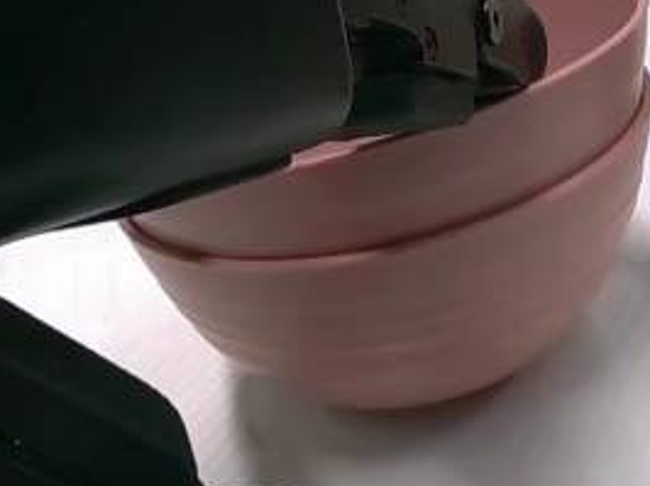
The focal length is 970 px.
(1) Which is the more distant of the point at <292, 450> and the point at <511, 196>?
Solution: The farther one is the point at <292, 450>.
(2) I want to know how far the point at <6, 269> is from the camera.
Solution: About 35.3 centimetres from the camera.
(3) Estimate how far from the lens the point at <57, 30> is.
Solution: It's 7.0 centimetres away.
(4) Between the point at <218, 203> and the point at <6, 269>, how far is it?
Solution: That's roughly 19.8 centimetres.
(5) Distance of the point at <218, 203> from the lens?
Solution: About 18.0 centimetres from the camera.
